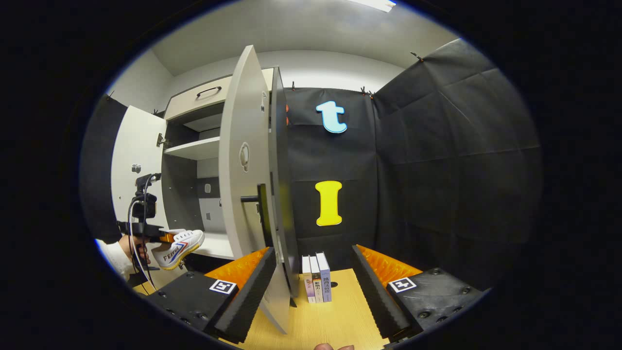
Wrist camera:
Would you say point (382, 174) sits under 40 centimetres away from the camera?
no
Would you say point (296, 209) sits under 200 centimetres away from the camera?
yes
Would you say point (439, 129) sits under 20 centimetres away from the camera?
no
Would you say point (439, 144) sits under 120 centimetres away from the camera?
yes
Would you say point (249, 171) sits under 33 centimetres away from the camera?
yes
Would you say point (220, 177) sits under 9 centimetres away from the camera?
no
